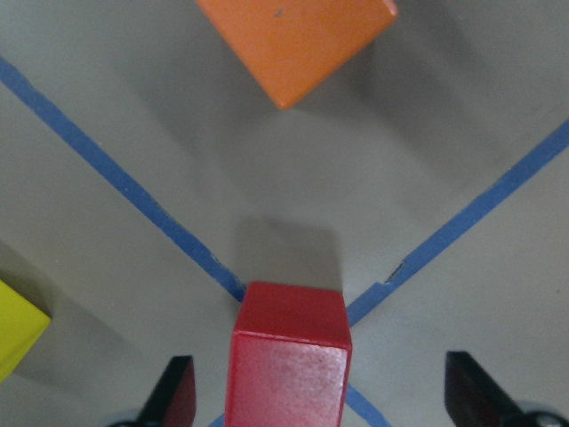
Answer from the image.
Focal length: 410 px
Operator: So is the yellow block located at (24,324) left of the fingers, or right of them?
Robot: Left.
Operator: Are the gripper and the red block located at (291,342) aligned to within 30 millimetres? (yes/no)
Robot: Yes.
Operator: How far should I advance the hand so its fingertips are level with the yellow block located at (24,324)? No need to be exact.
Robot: 0.05 metres.
